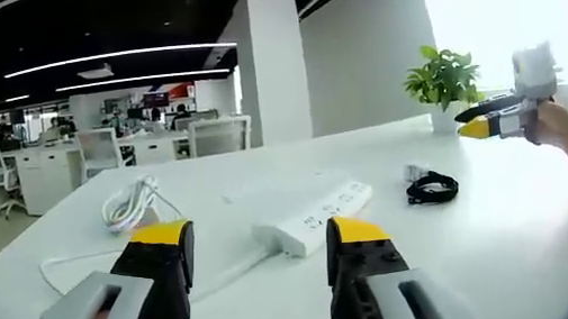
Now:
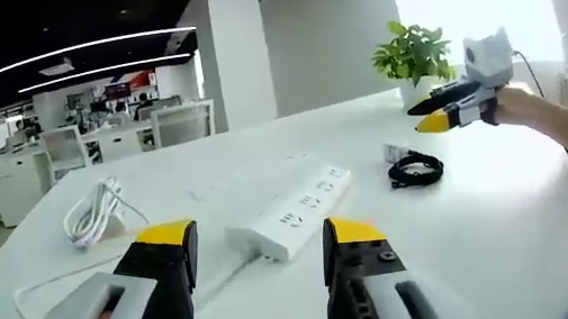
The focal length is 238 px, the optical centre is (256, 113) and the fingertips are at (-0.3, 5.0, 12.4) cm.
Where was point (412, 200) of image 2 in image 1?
[427, 216]
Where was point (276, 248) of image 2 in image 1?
[296, 244]
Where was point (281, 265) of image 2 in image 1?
[299, 260]
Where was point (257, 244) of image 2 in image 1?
[279, 240]
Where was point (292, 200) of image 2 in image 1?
[315, 207]
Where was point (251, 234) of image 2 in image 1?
[275, 231]
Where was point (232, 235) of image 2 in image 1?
[258, 231]
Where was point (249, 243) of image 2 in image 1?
[272, 239]
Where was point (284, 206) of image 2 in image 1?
[306, 210]
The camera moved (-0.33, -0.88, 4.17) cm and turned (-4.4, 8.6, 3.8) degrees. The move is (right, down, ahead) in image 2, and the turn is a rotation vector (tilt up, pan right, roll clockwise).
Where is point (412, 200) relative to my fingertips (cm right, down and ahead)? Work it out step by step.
In image 1: (427, 216)
Lens distortion: too large to triangulate
Depth ≈ 25.7 cm
Right of the camera ≈ 21.2 cm
Down from the camera ≈ 11.9 cm
Offset = (right, down, depth) - fingertips = (21.2, 11.9, 25.7) - (-0.3, 5.0, 12.4) = (21.5, 6.9, 13.3) cm
If I closed now, would that point be between the fingertips? no
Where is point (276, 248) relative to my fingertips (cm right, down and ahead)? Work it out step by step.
In image 1: (296, 244)
Lens distortion: large, but it mostly cancels out here
Corrected for the turn = (296, 244) rotated by (4.4, -8.6, -3.8) degrees = (267, 218)
Shift in y = 218 - 248 = -30 px
Pixels from centre = 218 - 113 = 105 px
Depth = (focal length × move down - pixels from centre × move ahead) / shift = (238 × (-0.88) - 105 × 4.17) / (-30) = (-209.44 - 437.85) / (-30) = -647.29 / (-30) = 21.6 cm
Right of the camera ≈ 2.1 cm
Down from the camera ≈ 13.9 cm
Offset = (right, down, depth) - fingertips = (2.1, 13.9, 21.6) - (-0.3, 5.0, 12.4) = (2.4, 8.9, 9.2) cm
If I closed now, would that point be between the fingertips? no
